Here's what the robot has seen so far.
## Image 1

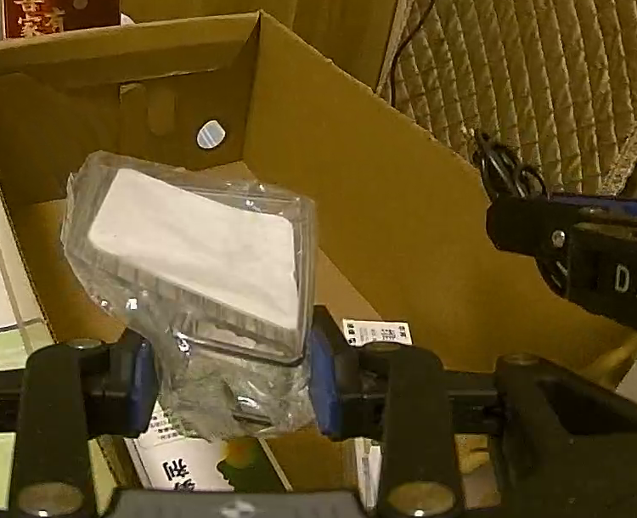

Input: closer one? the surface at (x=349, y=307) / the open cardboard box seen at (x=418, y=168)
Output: The open cardboard box seen at (x=418, y=168), by the look of it.
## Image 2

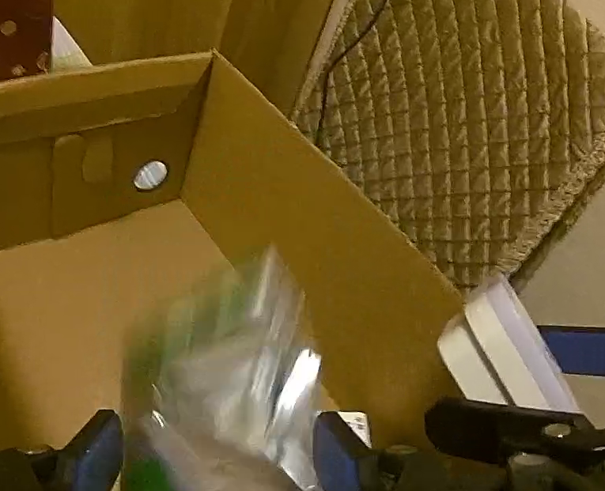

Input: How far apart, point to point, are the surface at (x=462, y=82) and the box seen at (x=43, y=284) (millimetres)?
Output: Roughly 541 millimetres.
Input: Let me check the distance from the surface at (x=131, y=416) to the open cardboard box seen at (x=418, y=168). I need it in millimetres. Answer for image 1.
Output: Around 256 millimetres, point to point.
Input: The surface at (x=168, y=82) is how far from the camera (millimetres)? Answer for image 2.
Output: Around 340 millimetres.
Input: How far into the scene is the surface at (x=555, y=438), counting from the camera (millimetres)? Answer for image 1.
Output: It's roughly 76 millimetres from the lens.
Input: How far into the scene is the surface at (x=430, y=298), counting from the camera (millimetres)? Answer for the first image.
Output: Roughly 353 millimetres.
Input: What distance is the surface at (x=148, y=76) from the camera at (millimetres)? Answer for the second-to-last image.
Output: Its depth is about 392 millimetres.
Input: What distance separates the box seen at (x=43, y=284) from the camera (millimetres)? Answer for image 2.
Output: About 345 millimetres.
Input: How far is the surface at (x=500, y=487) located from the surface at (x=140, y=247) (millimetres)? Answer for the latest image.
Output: Around 339 millimetres.
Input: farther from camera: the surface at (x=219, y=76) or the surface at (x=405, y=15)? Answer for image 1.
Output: That would be the surface at (x=405, y=15).
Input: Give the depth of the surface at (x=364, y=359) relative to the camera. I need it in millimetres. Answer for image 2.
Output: It's about 325 millimetres away.
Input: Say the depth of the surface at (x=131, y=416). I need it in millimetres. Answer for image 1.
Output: Roughly 102 millimetres from the viewpoint.
